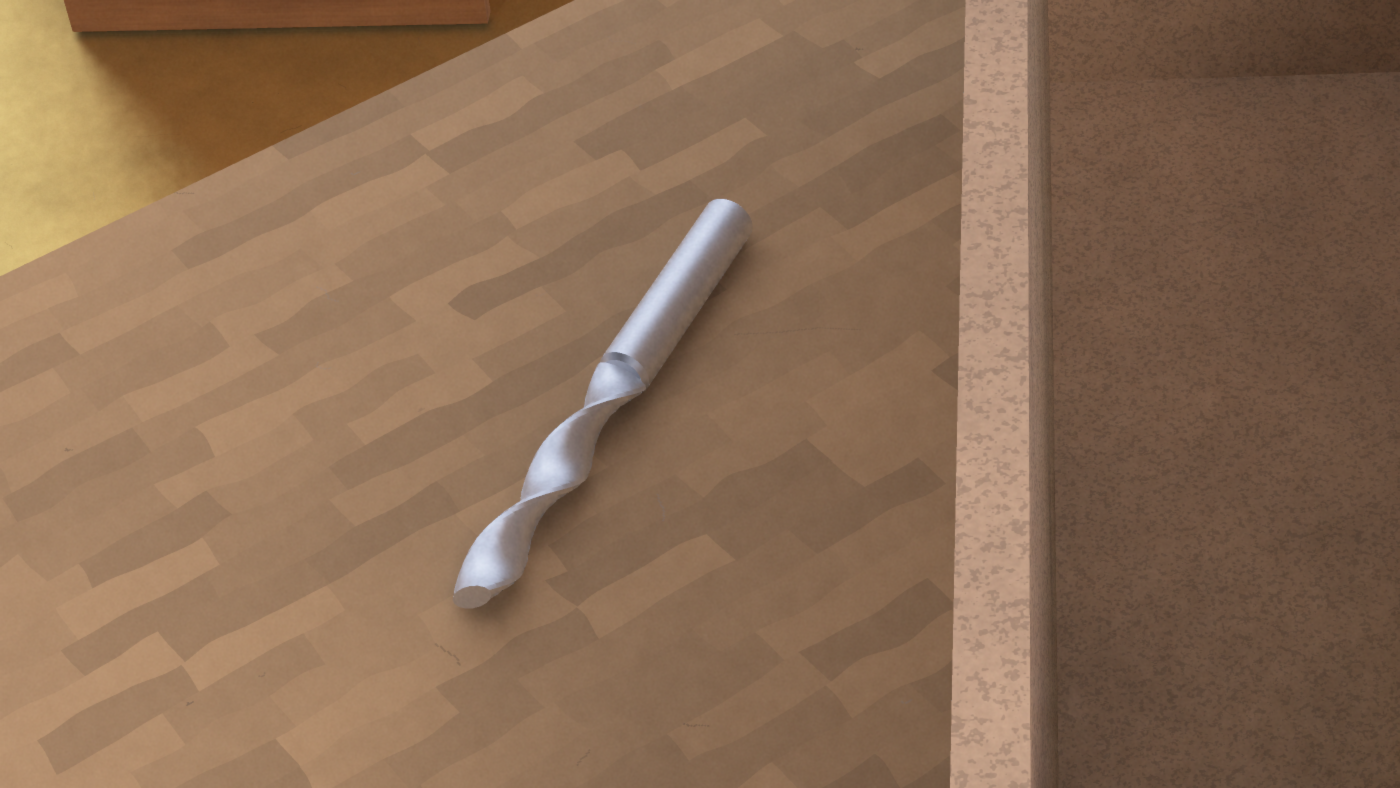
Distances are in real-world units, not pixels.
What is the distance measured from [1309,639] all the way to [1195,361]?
0.247 feet

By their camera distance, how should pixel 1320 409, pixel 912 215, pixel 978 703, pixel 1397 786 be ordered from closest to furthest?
1. pixel 978 703
2. pixel 1397 786
3. pixel 1320 409
4. pixel 912 215

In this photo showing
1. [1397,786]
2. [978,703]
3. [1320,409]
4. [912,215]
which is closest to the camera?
[978,703]

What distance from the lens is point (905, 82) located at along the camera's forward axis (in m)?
0.696

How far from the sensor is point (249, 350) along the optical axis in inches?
25.65

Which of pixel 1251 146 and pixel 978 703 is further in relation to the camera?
pixel 1251 146

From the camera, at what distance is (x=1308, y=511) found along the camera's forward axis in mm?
585

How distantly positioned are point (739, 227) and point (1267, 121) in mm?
115

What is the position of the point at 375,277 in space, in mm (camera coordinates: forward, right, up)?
(665, -68, 24)

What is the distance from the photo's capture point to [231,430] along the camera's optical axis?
63.4 cm

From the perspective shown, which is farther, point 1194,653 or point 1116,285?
point 1116,285

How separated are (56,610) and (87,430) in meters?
0.050

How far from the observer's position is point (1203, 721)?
0.551 meters

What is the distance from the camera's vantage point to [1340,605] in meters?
0.567

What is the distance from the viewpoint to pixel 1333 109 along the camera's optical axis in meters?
0.670

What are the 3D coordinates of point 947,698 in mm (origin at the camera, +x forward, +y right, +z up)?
(564, 44, -54)

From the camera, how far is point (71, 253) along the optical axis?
2.232 feet

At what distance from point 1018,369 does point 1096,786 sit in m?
0.253

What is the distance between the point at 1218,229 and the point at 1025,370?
0.352m

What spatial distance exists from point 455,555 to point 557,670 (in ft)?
0.122

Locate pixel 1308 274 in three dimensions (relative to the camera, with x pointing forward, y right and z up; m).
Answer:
(0.633, 0.122, 0.024)

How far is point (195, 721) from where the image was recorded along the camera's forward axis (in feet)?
1.895
